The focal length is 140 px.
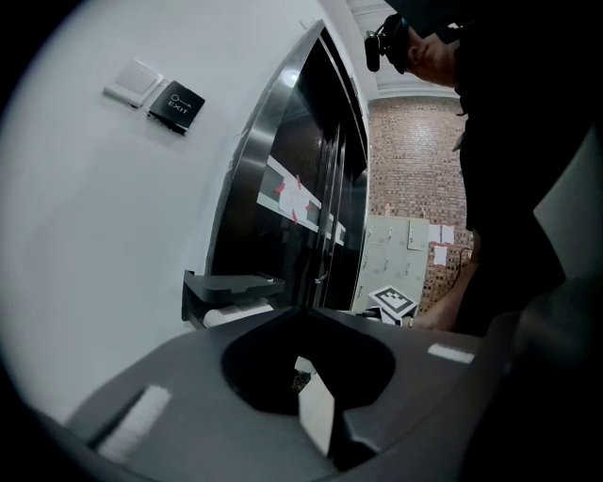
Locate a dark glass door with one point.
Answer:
(282, 188)

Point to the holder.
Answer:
(226,283)

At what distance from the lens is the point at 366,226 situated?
5.465ft

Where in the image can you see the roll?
[236, 313]
